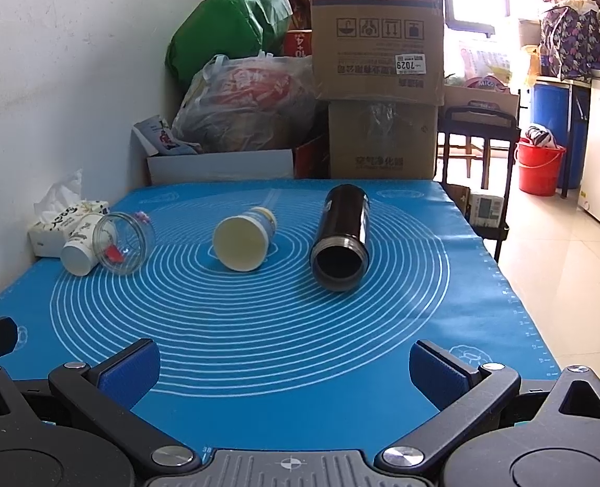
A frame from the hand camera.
Seen from the camera, the blue mat at pixel (239,356) lies at a depth of 33.6 cm.
Seen from the camera, pixel (540,244) lies at a depth of 152.5 cm.
Seen from the camera, pixel (170,209) lies at a depth of 71.1 cm.
Seen from the camera, pixel (442,372) lies at a depth of 10.7 cm.
Seen from the camera, pixel (557,104) lies at a depth of 194.4 cm.
Seen from the camera, pixel (572,396) lies at a depth of 7.4 cm.
